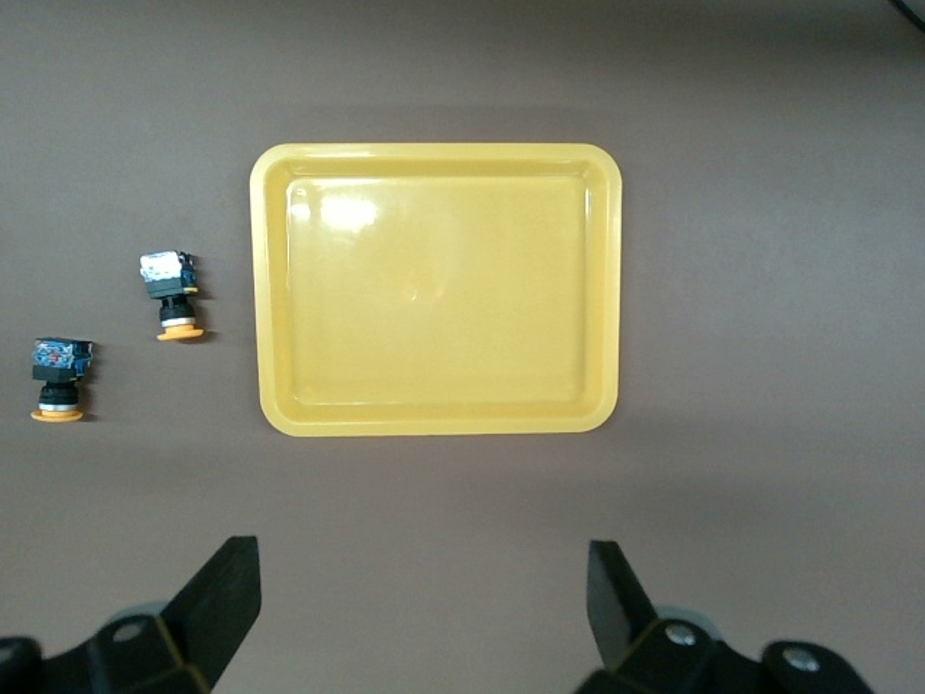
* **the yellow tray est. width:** 33.6 centimetres
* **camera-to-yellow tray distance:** 49.9 centimetres
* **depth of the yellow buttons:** 50.6 centimetres
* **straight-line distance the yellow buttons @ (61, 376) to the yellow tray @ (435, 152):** 39.7 centimetres
